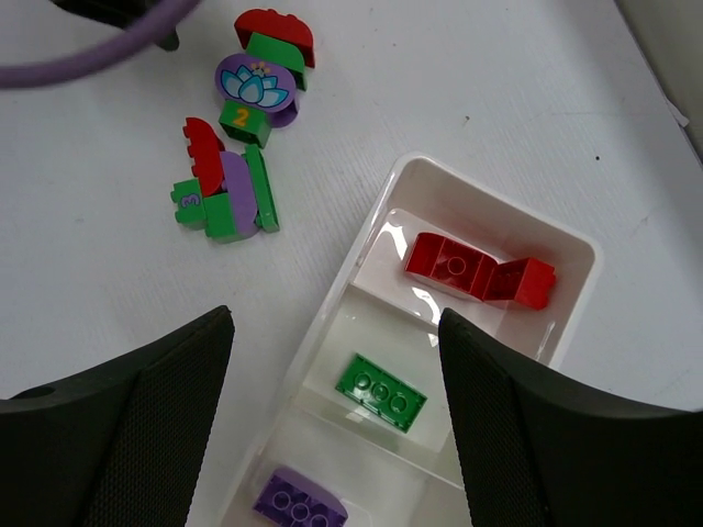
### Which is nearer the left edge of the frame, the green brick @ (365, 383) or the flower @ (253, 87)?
The flower.

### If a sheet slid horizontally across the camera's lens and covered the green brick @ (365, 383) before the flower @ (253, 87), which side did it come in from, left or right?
Right.

